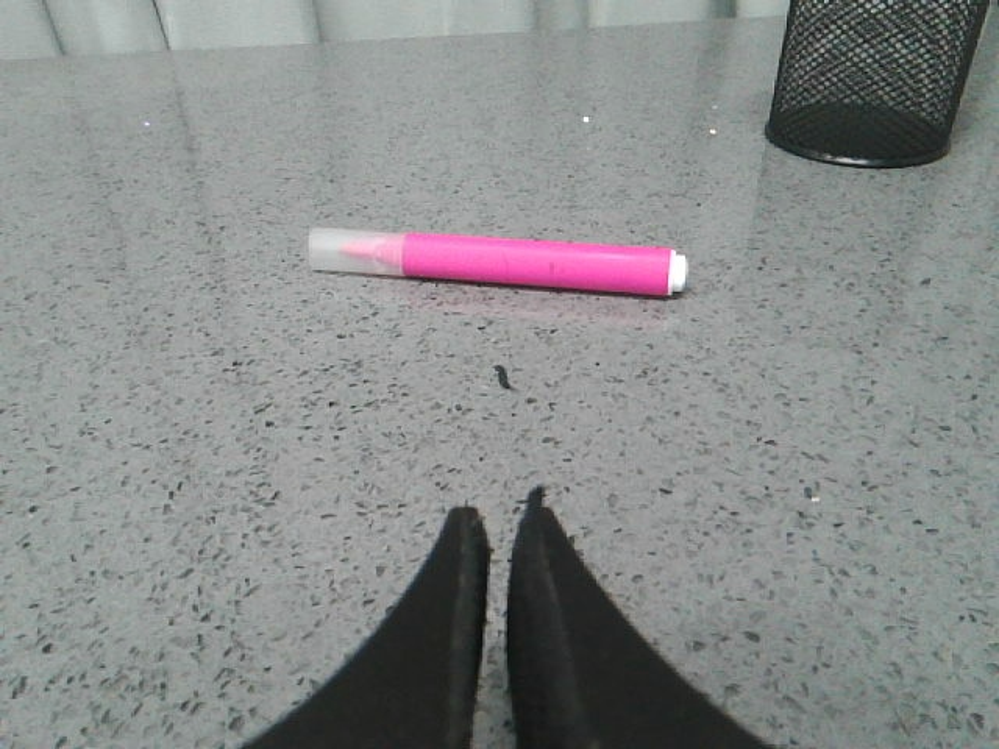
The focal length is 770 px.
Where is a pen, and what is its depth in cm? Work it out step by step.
Pixel: (515, 261)
Edges: (309, 251), (687, 274)
Apparent span = sqrt((687 - 309)^2 + (274 - 251)^2) = 379 px
Real span: about 13.5 cm
Depth = focal length * real span / apparent span = 770 * 13.5 / 379 = 27.4 cm
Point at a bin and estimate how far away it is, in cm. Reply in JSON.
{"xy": [874, 78], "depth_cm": 33.6}
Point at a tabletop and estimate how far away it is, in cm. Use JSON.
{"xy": [234, 468], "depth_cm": 19.9}
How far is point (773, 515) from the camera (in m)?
0.180
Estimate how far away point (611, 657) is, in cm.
7.5
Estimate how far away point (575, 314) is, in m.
0.254
